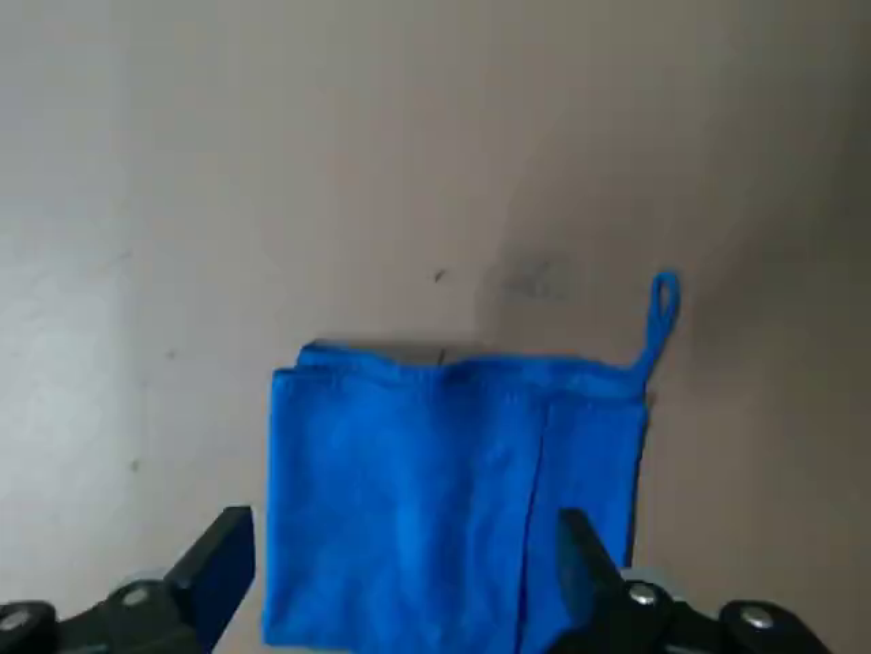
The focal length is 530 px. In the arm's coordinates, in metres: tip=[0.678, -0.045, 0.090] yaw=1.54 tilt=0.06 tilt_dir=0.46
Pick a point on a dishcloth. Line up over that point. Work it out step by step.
Dishcloth: at (455, 492)
Going straight down, the gripper lands at: (413, 424)
Gap right in the picture ≈ 0.018 m
Gap up in the picture ≈ -0.033 m
Picture right, in the arm's axes = (cos(yaw), sin(yaw)) = (cos(1.54), sin(1.54)) = (0.031, 1.000)
Picture up, in the arm's axes = (-sin(yaw), cos(yaw)) = (-1.000, 0.031)
Move = gap right × picture right + gap up × picture up = 0.018 × (0.031, 1.000) + (-0.033) × (-1.000, 0.031) = (0.034, 0.017) m
Goal = tip + move = (0.678, -0.045) + (0.034, 0.017) = (0.712, -0.028) m
Length of the move = √(0.034² + 0.017²) = 0.038 m
Lined up before the move (within 0.02 m)? 0.038 ≥ 0.02, so no
